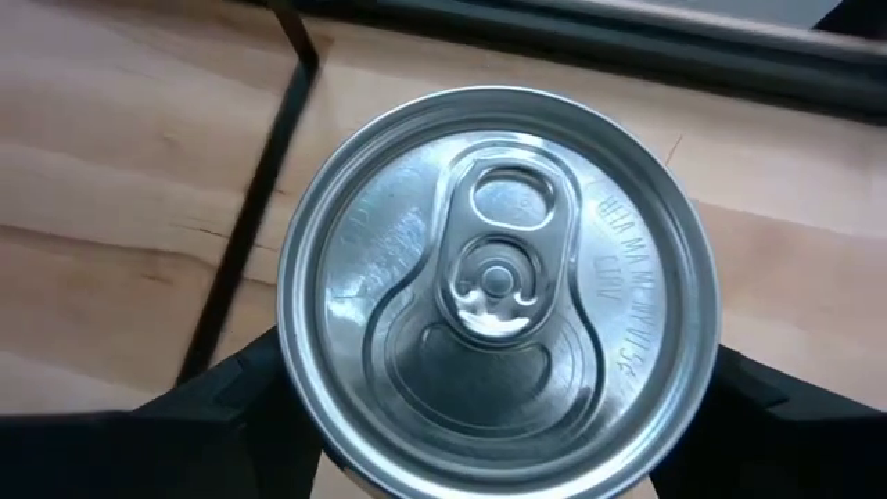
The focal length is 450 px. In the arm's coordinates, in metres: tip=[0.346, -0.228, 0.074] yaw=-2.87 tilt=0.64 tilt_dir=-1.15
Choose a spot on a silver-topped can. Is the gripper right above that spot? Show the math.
Silver-topped can: pixel (499, 284)
Going straight down, the gripper lands at: (484, 321)
Gap right in the picture ≈ 0.003 m
Gap up in the picture ≈ -0.002 m
Picture right, in the arm's axes = (cos(yaw), sin(yaw)) = (cos(-2.87), sin(-2.87)) = (-0.963, -0.268)
Picture up, in the arm's axes = (-sin(yaw), cos(yaw)) = (0.268, -0.963)
Move = gap right × picture right + gap up × picture up = 0.003 × (-0.963, -0.268) + (-0.002) × (0.268, -0.963) = (-0.003, 0.001) m
Goal = tip + move = (0.346, -0.228) + (-0.003, 0.001) = (0.343, -0.227) m
Length of the move = √((-0.003)² + 0.001²) = 0.003 m
Lined up (within 0.02 m)? 0.003 < 0.02, so yes
